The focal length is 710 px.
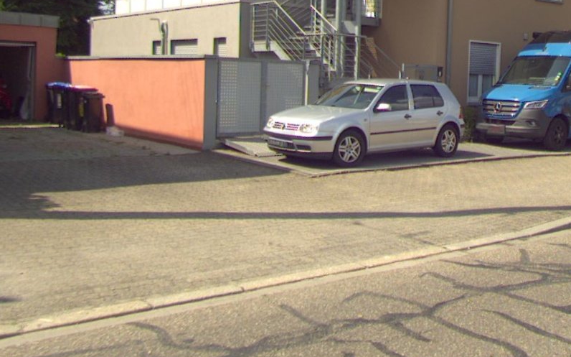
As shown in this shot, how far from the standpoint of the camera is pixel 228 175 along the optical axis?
1100 cm

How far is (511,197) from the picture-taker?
30.8ft

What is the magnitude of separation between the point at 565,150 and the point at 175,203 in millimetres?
9885

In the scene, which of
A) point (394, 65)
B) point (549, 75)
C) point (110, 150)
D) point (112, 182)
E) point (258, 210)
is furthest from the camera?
point (394, 65)

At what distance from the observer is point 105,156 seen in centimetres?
1279

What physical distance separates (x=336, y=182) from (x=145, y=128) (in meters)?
6.82

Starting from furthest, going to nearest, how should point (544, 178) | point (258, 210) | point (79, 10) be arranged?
1. point (79, 10)
2. point (544, 178)
3. point (258, 210)

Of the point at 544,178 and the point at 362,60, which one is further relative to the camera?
the point at 362,60

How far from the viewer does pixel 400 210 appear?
858 centimetres

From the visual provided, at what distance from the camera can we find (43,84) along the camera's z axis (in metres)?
20.4

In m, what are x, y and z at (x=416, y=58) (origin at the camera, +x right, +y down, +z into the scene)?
(3.30, -2.91, 17.62)

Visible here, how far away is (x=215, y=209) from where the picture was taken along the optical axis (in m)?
8.38

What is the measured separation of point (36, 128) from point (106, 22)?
8263mm

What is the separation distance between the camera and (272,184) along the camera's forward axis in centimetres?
1030

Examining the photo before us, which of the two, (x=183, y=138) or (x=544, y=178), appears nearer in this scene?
(x=544, y=178)

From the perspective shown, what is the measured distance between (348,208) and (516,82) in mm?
8979

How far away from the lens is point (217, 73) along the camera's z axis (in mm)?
13915

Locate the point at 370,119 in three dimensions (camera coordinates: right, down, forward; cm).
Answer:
(145, -95, 1201)

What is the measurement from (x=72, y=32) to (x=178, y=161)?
153 ft

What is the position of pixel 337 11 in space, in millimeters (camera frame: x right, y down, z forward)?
(1422, -4401, 19226)

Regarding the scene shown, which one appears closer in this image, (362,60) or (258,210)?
(258,210)

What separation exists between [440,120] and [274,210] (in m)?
5.61

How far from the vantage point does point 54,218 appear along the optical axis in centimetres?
776
